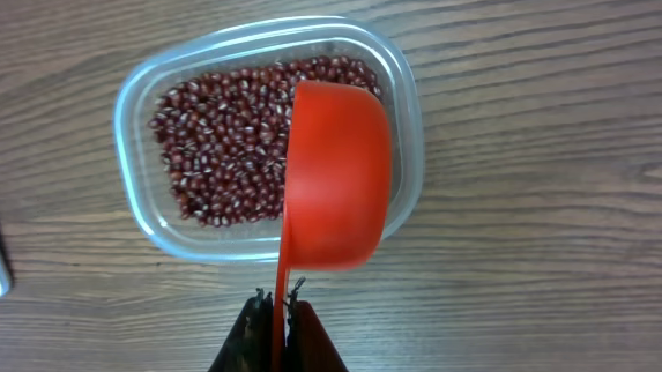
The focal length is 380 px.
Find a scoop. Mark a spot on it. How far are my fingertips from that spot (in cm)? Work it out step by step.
Where the fingertips would meet: pixel (288, 319), depth ~ 9.5 cm
Scoop: pixel (340, 161), depth ~ 9.7 cm
Ahead = object depth - fingertip depth = 9.7 - 9.5 = 0.2 cm
Right of the fingertips ~ 1.3 cm
Down from the fingertips ~ -4.0 cm
Distance = sqrt(ahead**2 + right**2 + down**2) = sqrt(0.2**2 + 1.3**2 + (-4.0)**2) = 4.2 cm
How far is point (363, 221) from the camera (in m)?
0.10
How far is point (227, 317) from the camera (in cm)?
29.4
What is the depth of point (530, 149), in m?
0.23
